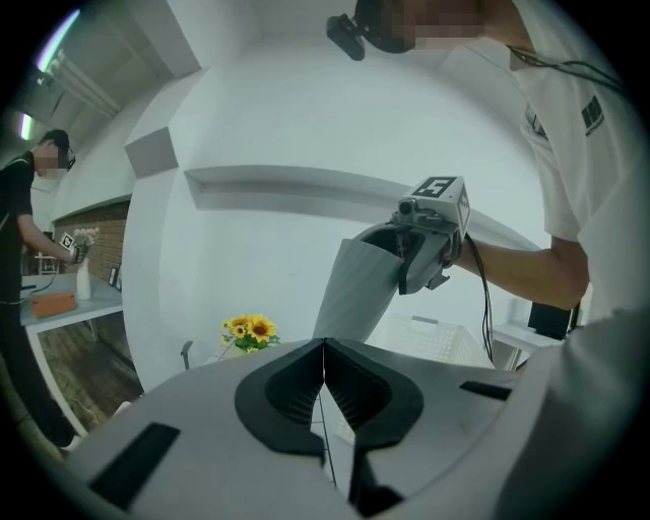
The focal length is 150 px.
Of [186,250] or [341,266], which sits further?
[186,250]

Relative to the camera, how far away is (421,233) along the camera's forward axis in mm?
176

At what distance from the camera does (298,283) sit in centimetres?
71.6

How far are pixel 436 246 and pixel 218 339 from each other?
3.339 feet

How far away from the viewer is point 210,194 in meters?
0.690

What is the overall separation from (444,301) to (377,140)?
919 mm

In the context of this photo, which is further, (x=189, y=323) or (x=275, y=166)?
(x=189, y=323)

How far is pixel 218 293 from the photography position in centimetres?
70.2

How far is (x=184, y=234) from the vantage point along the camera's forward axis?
0.623 metres

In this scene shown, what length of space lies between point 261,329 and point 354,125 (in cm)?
91.1

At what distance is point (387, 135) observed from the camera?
1.900 feet

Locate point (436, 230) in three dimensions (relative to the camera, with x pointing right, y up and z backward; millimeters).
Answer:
(142, 39, -166)

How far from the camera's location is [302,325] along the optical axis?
724mm

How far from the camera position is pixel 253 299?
71.0cm

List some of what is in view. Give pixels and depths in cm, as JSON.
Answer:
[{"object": "cup", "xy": [358, 293], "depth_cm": 14.6}]

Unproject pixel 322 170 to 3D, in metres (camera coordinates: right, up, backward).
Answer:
(-0.004, 0.366, -0.567)

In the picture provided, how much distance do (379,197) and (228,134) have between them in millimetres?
811

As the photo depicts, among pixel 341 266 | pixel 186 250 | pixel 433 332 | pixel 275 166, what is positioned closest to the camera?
pixel 341 266
